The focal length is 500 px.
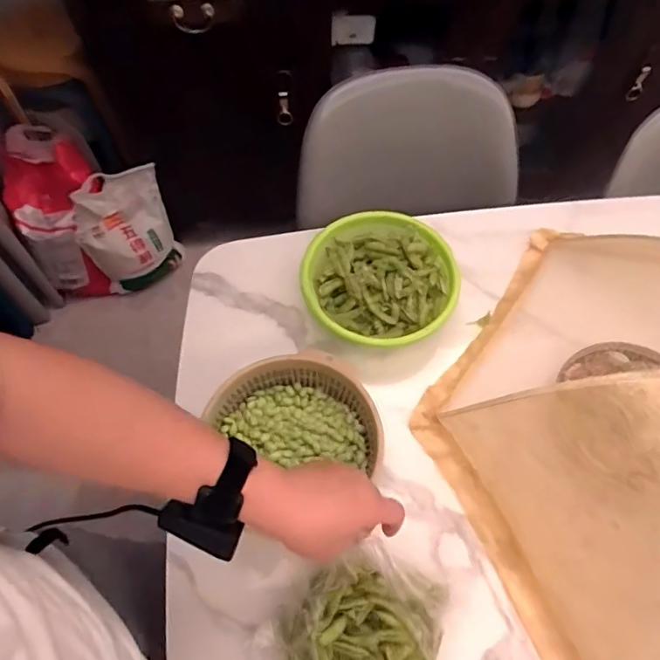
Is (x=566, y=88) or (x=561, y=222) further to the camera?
(x=566, y=88)

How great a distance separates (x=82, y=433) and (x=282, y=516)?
0.540 ft

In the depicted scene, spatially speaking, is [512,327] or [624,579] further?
[512,327]

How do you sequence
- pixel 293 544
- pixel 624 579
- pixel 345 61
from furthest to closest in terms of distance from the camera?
pixel 345 61 > pixel 624 579 > pixel 293 544

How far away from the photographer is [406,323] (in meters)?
0.692

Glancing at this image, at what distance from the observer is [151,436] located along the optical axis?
1.237 ft

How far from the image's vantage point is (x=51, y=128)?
1.457 meters

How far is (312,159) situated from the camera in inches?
38.01

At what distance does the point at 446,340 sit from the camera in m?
0.703

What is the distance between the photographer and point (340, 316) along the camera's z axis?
0.704 metres

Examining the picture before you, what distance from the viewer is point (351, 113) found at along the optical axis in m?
0.896

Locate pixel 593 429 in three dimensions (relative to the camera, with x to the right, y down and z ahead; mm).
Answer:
(262, 99, 500)

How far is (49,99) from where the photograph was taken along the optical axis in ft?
4.607

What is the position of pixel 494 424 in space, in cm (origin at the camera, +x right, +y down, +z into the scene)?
(18.7, 10.8, 57.1)

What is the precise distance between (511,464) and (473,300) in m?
0.253

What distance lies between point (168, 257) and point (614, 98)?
143.6cm

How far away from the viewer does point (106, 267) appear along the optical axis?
5.132 feet

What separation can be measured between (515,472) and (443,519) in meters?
0.109

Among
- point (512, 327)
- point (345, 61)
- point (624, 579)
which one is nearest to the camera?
point (624, 579)

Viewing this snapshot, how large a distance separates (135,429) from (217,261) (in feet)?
1.499

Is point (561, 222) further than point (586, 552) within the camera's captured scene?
Yes

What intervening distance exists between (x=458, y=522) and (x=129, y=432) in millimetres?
407

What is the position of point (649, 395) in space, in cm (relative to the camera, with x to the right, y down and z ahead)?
(30.0, 6.2, 47.2)
